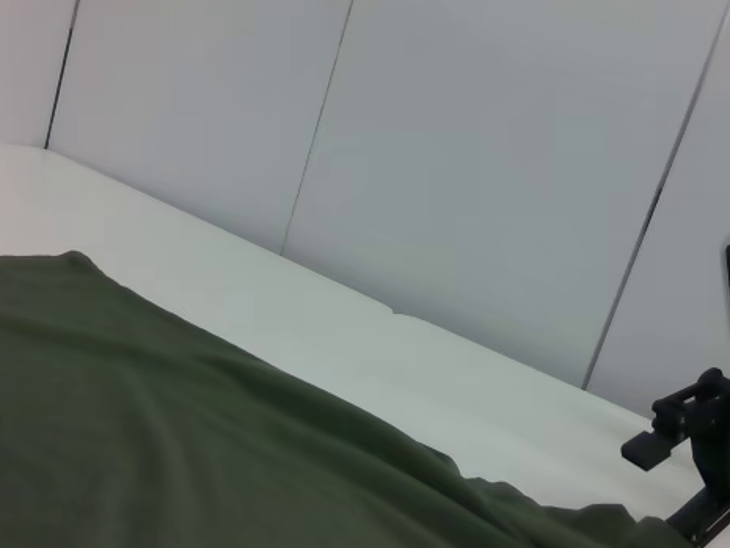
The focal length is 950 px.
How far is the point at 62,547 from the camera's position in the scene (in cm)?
39.5

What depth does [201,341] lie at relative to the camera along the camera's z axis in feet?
2.327

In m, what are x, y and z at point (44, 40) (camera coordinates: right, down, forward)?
(-0.399, -0.291, 1.200)

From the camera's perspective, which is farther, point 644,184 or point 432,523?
point 644,184

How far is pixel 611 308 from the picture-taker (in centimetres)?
94.0

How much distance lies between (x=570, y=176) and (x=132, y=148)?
0.561 meters

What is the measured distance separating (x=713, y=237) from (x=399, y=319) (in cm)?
30.9

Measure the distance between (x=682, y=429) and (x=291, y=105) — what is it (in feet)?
2.225

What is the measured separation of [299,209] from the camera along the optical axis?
110.6cm

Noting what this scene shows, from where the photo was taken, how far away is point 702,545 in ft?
1.936

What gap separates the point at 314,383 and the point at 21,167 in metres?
0.576

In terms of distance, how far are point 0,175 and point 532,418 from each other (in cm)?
62.6

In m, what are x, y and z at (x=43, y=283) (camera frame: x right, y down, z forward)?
(-0.243, 0.007, 0.722)

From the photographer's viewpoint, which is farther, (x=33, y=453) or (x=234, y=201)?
(x=234, y=201)

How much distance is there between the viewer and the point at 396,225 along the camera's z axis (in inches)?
41.30

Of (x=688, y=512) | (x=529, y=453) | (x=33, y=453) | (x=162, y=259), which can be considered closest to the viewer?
(x=33, y=453)

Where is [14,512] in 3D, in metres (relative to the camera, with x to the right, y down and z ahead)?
(-0.151, 0.103, 0.411)

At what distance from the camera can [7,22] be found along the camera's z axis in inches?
45.15

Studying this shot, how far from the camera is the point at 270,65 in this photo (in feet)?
3.648

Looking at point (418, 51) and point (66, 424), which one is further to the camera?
point (418, 51)

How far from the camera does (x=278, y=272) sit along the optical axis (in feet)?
3.343

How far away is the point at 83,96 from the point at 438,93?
490 mm

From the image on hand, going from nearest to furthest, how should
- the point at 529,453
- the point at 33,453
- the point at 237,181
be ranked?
the point at 33,453 → the point at 529,453 → the point at 237,181
